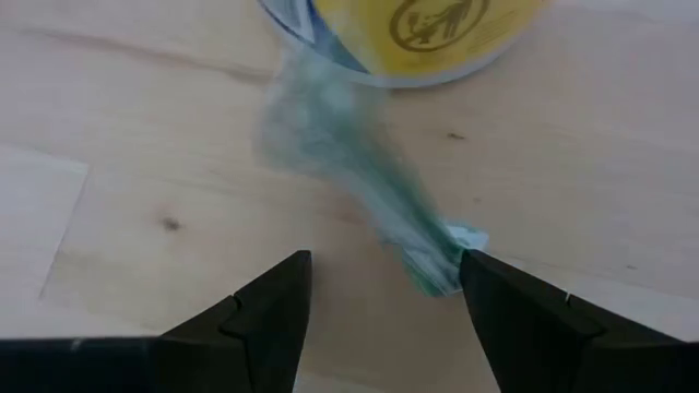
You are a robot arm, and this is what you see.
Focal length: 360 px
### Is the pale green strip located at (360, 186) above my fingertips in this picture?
yes

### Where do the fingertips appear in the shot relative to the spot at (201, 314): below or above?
above

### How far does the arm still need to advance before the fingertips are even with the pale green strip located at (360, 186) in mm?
13

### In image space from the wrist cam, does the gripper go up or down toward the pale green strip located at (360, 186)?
up

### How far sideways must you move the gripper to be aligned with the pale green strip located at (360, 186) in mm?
left by 7

